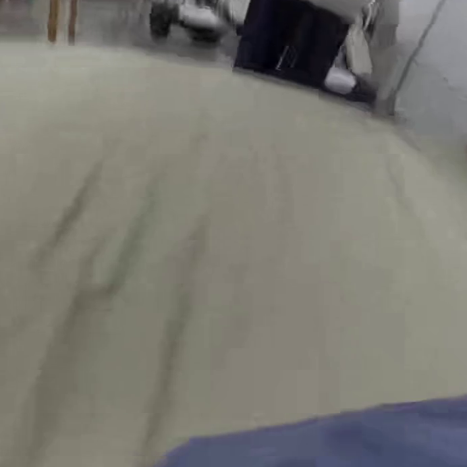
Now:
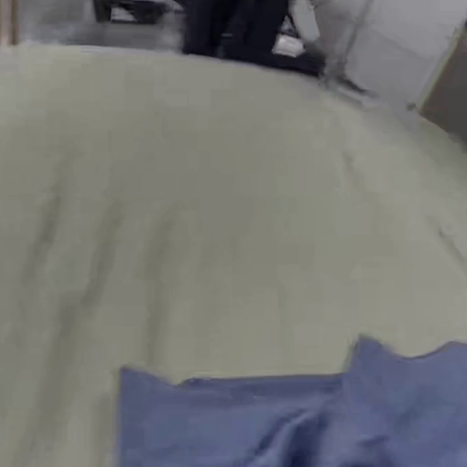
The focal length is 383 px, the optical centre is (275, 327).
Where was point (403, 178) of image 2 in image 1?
[450, 213]
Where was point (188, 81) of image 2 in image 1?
[236, 98]
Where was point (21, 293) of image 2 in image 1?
[31, 282]
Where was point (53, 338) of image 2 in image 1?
[57, 335]
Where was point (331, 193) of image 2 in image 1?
[377, 220]
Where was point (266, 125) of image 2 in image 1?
[314, 146]
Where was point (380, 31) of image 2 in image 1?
[430, 70]
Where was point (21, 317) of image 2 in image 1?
[27, 308]
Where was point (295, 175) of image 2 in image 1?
[340, 198]
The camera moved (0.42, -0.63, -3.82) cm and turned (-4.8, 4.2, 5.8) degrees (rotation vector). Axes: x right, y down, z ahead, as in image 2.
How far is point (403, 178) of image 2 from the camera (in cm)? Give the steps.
Same point in image 1: (450, 213)
Lens distortion: too large to triangulate
Estimated depth ≈ 70.0 cm
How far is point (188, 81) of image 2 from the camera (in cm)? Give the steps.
Same point in image 1: (236, 98)
Lens distortion: too large to triangulate
Estimated depth ≈ 72.2 cm
